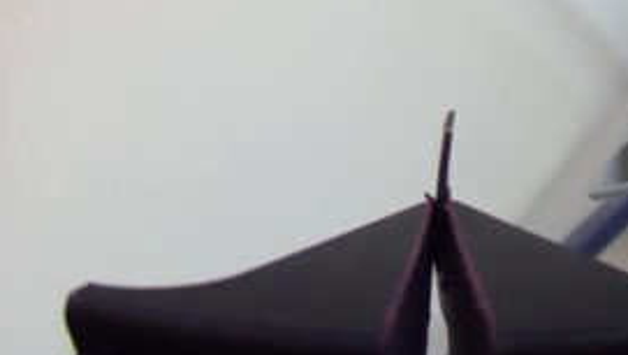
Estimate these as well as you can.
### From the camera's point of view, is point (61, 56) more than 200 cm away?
No.

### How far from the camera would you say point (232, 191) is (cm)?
77.3 cm.

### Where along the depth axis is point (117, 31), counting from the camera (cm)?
77.5 cm.

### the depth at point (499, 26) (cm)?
85.5 cm.

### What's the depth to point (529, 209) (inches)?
32.2 in.

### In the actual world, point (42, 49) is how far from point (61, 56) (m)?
0.038 m.

